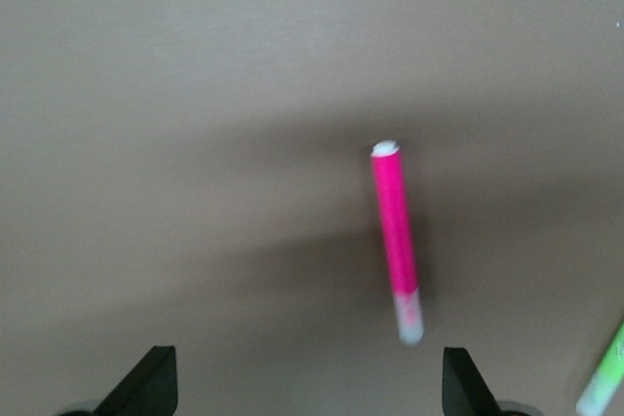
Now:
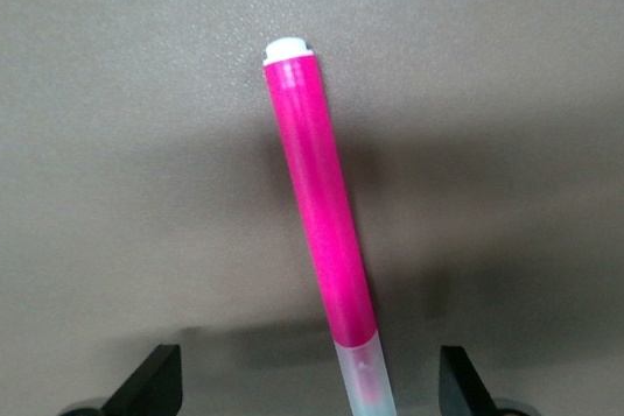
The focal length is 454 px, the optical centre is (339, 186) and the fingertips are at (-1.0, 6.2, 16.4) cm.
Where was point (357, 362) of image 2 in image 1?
[405, 305]
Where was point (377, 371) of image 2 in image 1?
[415, 309]
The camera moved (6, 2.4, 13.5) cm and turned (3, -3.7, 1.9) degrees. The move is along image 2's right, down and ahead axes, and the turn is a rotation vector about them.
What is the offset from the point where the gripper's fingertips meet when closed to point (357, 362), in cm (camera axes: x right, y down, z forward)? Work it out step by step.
Match in image 1: (405, 305)
Lens distortion: small
Without the rotation = (405, 305) rotated by (-3, 3.7, -1.9) degrees = (441, 330)
Shift in x = 441 - 357 = 84 px
Pixels from centre = 441 - 339 = 102 px
Depth = (focal length * move right - pixels from centre * move ahead) / shift = (454 * 6 - 102 * 13.5) / 84 = (2724 - 1377) / 84 = 1347 / 84 = 16.0 cm
Right of the camera = (x - centre x) * depth / focal length = (357 - 339) * 16.0 / 454 = 0.6 cm
Down from the camera = (y - centre y) * depth / focal length = (362 - 186) * 16.0 / 454 = 6.2 cm
Offset = (right, down, depth) - fingertips = (0.6, 6.2, 16.0) - (-1.0, 6.2, 16.4) = (1.6, 0.0, -0.4) cm
Between the fingers? yes
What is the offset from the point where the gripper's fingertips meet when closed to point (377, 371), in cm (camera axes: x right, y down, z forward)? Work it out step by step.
Match in image 1: (415, 309)
Lens distortion: small
Without the rotation = (415, 309) rotated by (-3, 3.7, -1.9) degrees = (452, 334)
Shift in x = 452 - 377 = 75 px
Pixels from centre = 452 - 339 = 113 px
Depth = (focal length * move right - pixels from centre * move ahead) / shift = (454 * 6 - 113 * 13.5) / 75 = (2724 - 1525.5) / 75 = 1198.5 / 75 = 16.0 cm
Right of the camera = (x - centre x) * depth / focal length = (377 - 339) * 16.0 / 454 = 1.3 cm
Down from the camera = (y - centre y) * depth / focal length = (371 - 186) * 16.0 / 454 = 6.5 cm
Offset = (right, down, depth) - fingertips = (1.3, 6.5, 16.0) - (-1.0, 6.2, 16.4) = (2.3, 0.3, -0.4) cm
Between the fingers? maybe
